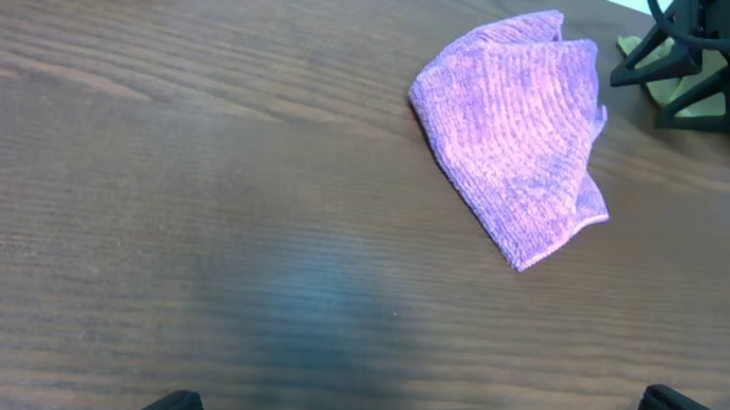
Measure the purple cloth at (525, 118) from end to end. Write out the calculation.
Actual size ~ 16.2 cm
Endpoints: (472, 30), (589, 223)
Size in pixels = sqrt((589 - 472)**2 + (223 - 30)**2) = 226 px
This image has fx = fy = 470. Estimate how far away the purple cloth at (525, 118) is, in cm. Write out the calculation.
Distance = focal length * actual size / size in pixels = 470 * 16.2 / 226 = 33.7 cm
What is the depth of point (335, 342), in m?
0.226
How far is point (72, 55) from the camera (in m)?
0.269
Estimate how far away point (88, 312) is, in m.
0.196
